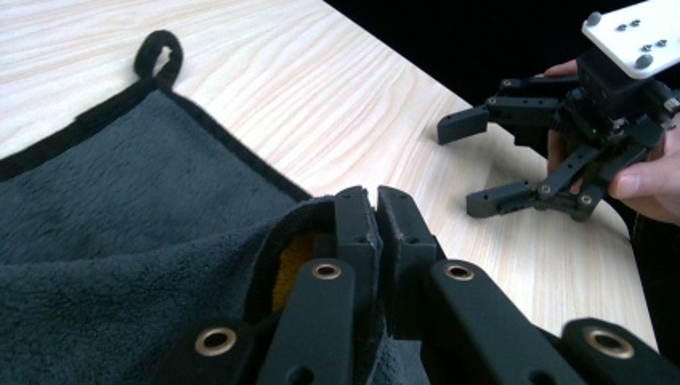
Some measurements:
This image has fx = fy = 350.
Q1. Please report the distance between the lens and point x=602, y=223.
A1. 32.0 cm.

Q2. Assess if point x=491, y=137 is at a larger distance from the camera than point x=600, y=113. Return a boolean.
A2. True

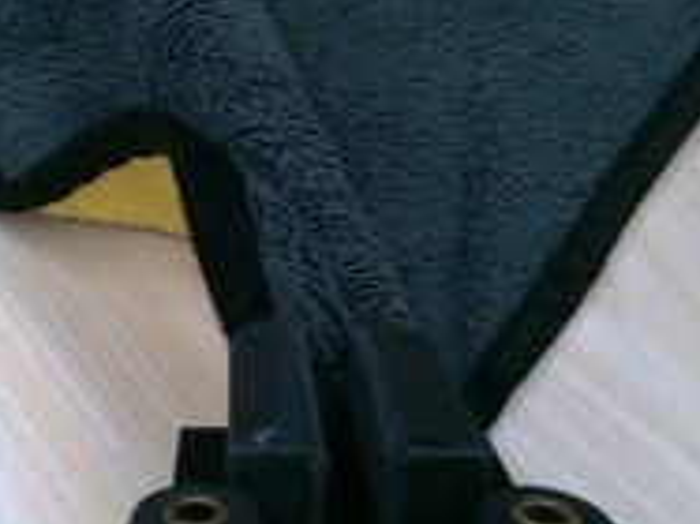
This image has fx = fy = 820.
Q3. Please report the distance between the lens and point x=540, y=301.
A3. 17.3 cm.

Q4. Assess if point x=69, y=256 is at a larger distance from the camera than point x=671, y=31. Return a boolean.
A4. False

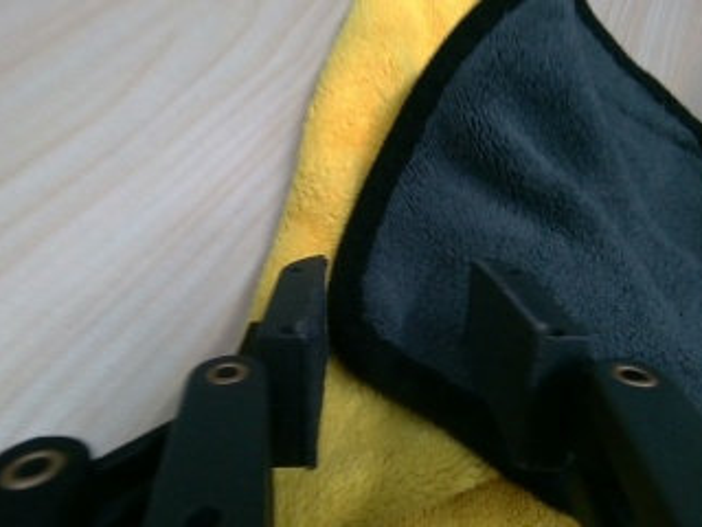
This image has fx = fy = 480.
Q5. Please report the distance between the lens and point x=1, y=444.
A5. 11.1 cm.

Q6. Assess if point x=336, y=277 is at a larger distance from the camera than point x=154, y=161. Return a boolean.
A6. False

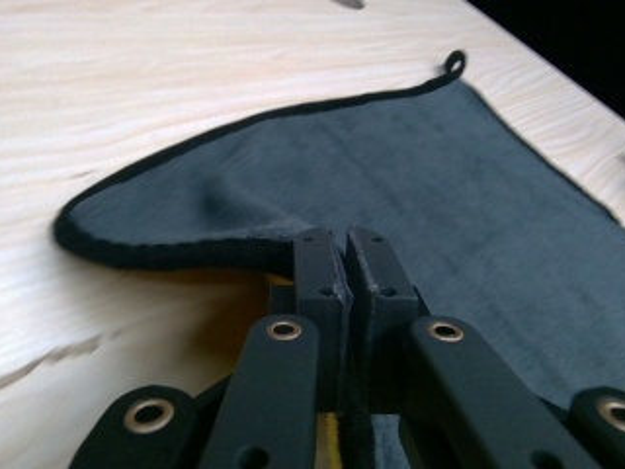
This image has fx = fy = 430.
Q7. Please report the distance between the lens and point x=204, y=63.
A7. 28.7 cm.

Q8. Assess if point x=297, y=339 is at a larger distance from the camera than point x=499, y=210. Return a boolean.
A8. False

